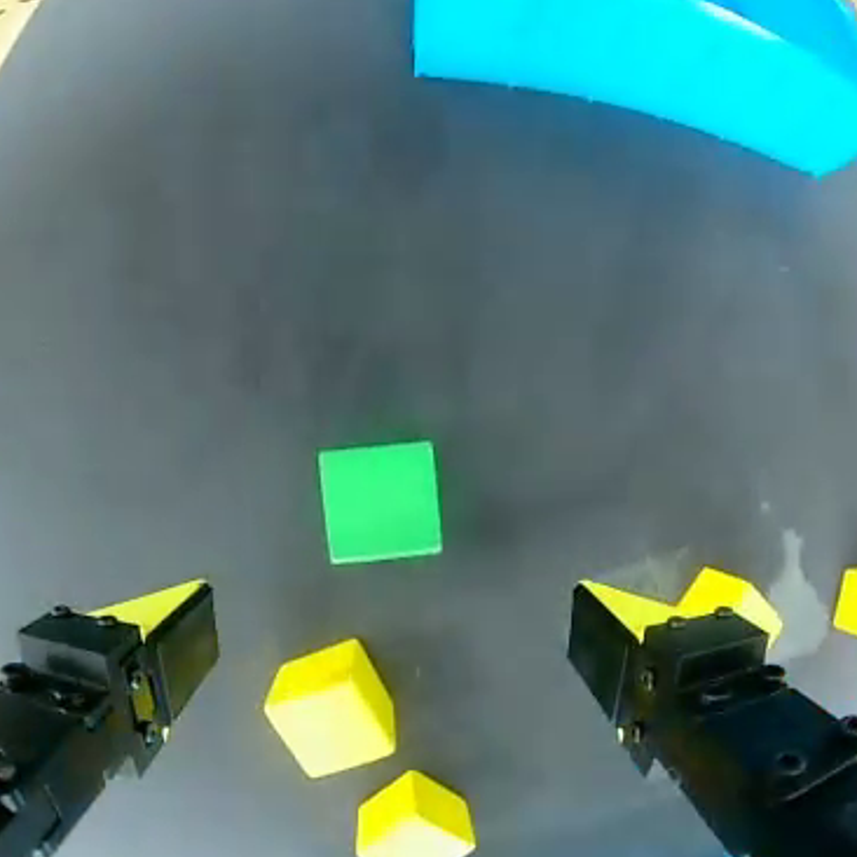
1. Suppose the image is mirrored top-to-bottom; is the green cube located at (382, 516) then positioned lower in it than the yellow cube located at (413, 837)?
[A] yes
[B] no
A
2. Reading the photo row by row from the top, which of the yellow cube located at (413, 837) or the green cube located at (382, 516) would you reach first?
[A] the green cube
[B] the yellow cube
A
